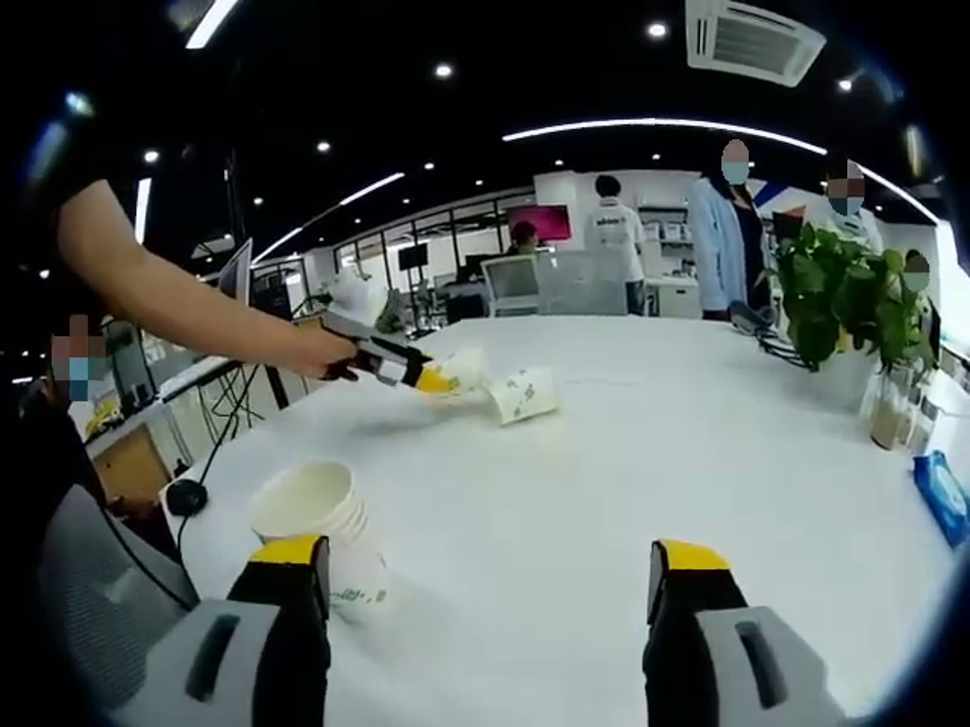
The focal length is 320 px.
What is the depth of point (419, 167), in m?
3.518
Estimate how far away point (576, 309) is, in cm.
152.2
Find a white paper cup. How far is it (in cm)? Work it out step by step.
Position in the image: (526, 394)
Edge pixels: (496, 404), (553, 385)
Span in the image = √((553 - 496)² + (404 - 385)²) = 60 px
Real span ≈ 8.0 cm
Distance from the camera = focal length × real span / span in the image = 320 × 8.0 / 60 = 42.7 cm
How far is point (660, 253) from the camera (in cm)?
249.5
